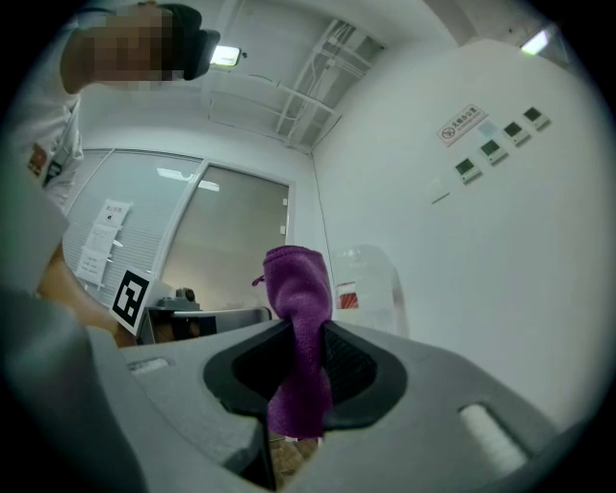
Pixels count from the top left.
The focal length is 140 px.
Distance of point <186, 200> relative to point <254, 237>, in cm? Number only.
68.8
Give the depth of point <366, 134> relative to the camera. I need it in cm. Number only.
92.7
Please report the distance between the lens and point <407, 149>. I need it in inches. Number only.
23.8
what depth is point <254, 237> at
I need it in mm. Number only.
1178
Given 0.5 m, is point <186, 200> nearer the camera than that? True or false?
False.
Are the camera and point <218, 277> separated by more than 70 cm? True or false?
True.
